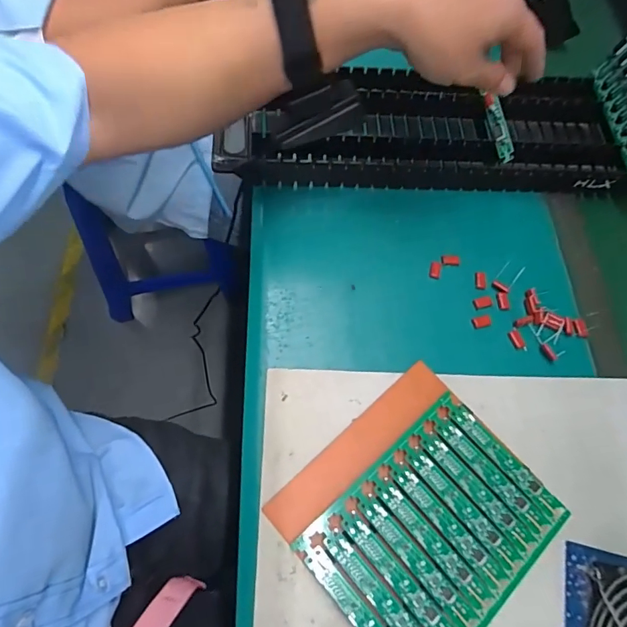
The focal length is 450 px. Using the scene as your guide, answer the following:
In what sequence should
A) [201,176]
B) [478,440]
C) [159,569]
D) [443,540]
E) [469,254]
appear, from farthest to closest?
1. [201,176]
2. [159,569]
3. [469,254]
4. [478,440]
5. [443,540]

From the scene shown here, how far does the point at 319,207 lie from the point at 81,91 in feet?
0.732

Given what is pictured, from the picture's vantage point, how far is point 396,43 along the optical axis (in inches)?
12.13

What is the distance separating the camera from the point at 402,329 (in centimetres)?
39.1

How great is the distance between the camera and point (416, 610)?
292 mm

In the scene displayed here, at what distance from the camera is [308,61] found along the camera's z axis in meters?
0.305

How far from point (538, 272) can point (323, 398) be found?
24.1cm

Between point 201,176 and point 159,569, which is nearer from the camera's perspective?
point 159,569

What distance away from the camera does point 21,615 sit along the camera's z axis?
0.995 ft

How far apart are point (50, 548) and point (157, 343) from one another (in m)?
0.816

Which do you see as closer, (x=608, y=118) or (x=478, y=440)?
(x=478, y=440)

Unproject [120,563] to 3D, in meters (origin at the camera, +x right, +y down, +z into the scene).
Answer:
(-0.180, 0.234, 0.416)

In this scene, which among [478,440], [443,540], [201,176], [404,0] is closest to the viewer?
[404,0]

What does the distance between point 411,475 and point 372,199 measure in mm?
261

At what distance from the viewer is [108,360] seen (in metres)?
1.102

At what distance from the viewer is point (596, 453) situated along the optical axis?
0.357 metres

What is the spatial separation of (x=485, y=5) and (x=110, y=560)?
536mm

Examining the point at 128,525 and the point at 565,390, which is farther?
the point at 128,525

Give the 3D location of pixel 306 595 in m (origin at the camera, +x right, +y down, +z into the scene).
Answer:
(-0.005, 0.191, 0.301)

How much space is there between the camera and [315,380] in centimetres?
36.3

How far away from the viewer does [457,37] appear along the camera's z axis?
0.988 ft

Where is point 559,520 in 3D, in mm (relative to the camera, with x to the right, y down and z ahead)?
(178, 150, 323)

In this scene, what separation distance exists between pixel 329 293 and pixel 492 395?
16.3 cm
